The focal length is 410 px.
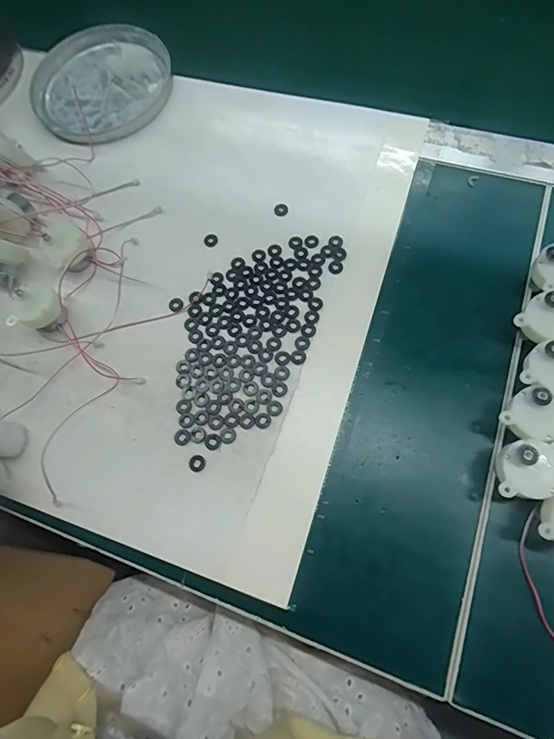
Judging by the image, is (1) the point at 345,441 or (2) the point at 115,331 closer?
(1) the point at 345,441

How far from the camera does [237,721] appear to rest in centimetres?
29.0

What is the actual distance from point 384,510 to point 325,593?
5.9cm

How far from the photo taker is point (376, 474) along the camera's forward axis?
260 millimetres

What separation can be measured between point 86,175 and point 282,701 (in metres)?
0.44

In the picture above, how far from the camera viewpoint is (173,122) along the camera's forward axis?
0.36 meters

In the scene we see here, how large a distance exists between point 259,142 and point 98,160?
14.2 centimetres

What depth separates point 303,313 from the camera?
297mm

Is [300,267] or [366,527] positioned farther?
[300,267]

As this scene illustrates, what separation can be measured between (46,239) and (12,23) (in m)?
0.29

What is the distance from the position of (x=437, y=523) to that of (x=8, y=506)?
26.9 cm

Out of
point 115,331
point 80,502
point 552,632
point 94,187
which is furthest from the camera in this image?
point 94,187

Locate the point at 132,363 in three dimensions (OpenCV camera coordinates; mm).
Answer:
(-103, -4, 295)

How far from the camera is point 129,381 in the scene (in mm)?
286

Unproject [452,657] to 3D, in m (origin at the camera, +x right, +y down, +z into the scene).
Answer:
(0.096, 0.156, 0.224)

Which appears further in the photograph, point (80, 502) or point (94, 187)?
point (94, 187)

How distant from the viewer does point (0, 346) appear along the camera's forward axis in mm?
306

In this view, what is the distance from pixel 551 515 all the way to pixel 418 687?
117mm

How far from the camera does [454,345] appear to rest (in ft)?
0.92

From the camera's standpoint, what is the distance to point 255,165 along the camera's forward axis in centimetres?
33.7

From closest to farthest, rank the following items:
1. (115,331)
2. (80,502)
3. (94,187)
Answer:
(80,502), (115,331), (94,187)

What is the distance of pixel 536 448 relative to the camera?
227 millimetres

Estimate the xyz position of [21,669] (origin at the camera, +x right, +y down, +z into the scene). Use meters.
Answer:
(-0.218, 0.255, 0.352)
